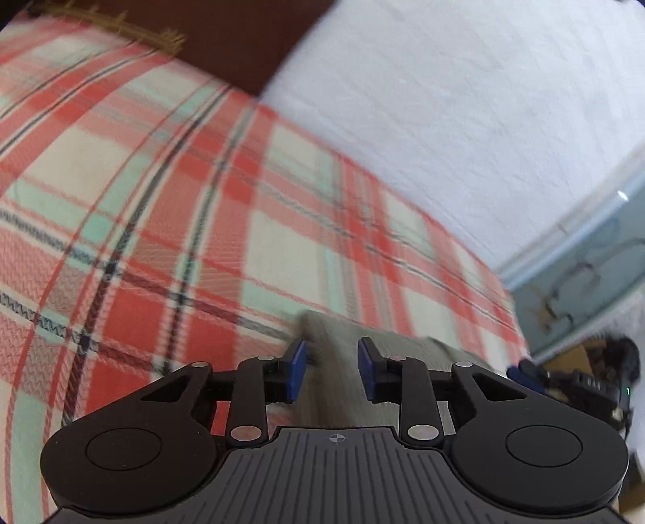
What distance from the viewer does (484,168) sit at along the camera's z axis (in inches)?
22.02

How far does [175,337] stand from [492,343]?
0.50 meters

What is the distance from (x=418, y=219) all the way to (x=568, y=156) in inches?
17.84

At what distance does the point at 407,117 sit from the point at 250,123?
29.0 cm

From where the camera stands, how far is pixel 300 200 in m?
0.33

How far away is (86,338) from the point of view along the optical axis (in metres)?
0.12

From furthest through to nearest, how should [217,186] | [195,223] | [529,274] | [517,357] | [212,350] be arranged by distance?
[529,274]
[517,357]
[217,186]
[195,223]
[212,350]

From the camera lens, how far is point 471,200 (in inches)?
24.52

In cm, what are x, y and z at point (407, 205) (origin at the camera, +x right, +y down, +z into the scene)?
(13.9, -12.5, 53.1)

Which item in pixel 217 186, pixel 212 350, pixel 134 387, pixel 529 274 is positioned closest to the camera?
pixel 134 387

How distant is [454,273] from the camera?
508 millimetres

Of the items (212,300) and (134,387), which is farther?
(212,300)

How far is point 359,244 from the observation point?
0.36 m

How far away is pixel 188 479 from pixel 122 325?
0.439 feet

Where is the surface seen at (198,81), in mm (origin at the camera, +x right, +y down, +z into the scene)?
(-190, -276, 336)

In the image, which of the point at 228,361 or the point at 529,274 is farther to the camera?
the point at 529,274

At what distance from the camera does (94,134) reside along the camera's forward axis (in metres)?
0.18

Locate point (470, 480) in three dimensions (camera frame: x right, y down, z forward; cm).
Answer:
(2.7, 4.0, 4.4)

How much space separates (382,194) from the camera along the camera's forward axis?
48.6cm

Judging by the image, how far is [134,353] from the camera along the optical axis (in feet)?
0.45

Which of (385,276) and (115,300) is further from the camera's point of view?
(385,276)

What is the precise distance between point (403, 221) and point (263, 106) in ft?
0.97

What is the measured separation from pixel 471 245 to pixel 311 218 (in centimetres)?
56.1
